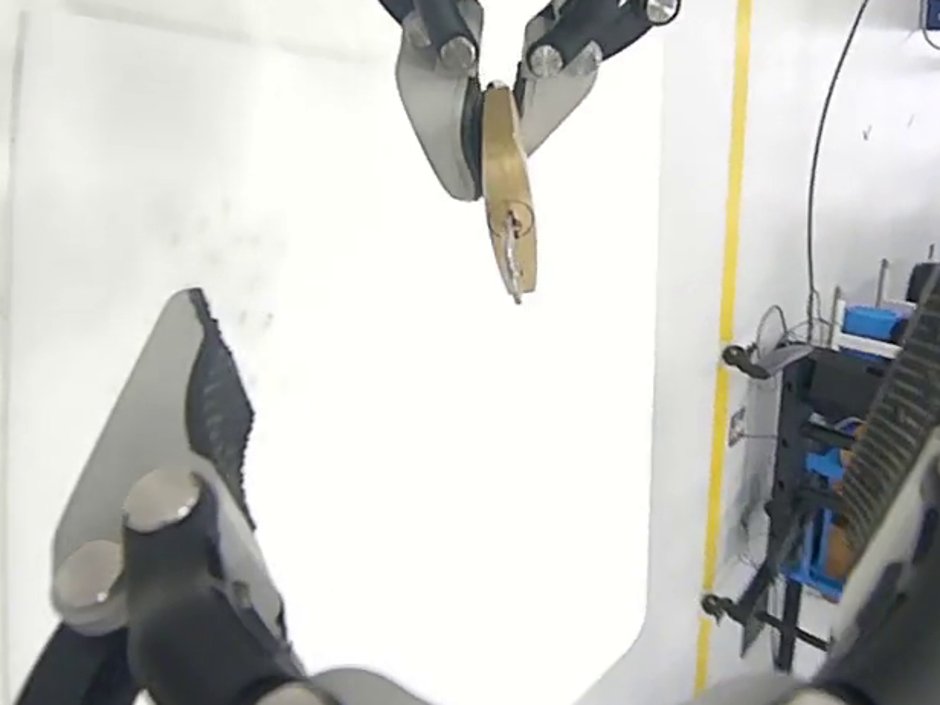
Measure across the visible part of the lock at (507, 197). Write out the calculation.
Real span ≈ 5.6 cm
Opposite edges: (492, 88), (522, 298)
Span in the image = √((522 − 492)² + (298 − 88)²) = 212 px
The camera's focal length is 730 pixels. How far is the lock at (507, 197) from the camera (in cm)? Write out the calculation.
Depth = focal length × real span ÷ span in the image = 730 × 5.6 ÷ 212 = 19.3 cm
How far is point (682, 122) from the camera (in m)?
2.08
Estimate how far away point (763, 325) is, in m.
2.74
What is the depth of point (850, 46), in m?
2.97
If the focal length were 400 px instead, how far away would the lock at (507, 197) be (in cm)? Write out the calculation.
Depth = focal length × real span ÷ span in the image = 400 × 5.6 ÷ 212 = 10.6 cm
